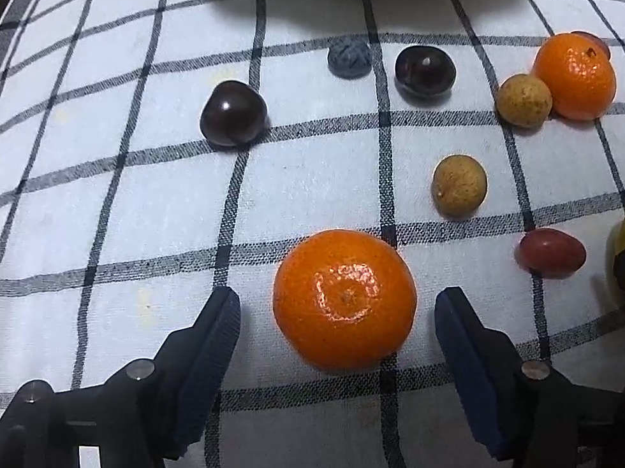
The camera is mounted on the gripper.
is the orange at (343, 302) thinner than 0.03m across
Yes or no?
Answer: No.
What's the minimum gripper opening that fits around the blueberry at (350, 53)? Report lengths in m.
Answer: 0.021m.
Estimate depth: the checked cloth at (88, 225). Report lengths in m.
Answer: 0.147m.
